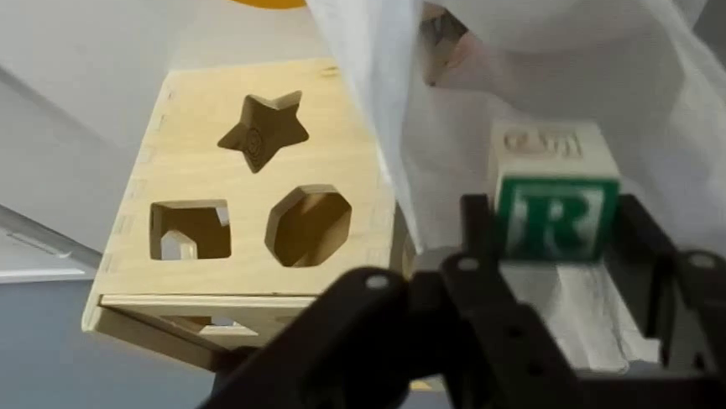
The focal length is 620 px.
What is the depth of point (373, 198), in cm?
26.6
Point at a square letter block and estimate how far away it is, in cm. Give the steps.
Location: (553, 169)
Opposite edges: (493, 191), (617, 192)
Apparent span = √((617 - 493)² + (192 - 191)²) = 124 px
True span ≈ 3.0 cm
Depth = focal length · true span / apparent span = 620 · 3.0 / 124 = 15.0 cm
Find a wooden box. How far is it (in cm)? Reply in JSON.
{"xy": [258, 204], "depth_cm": 28.0}
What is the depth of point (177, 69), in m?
0.332
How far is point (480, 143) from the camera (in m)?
0.222
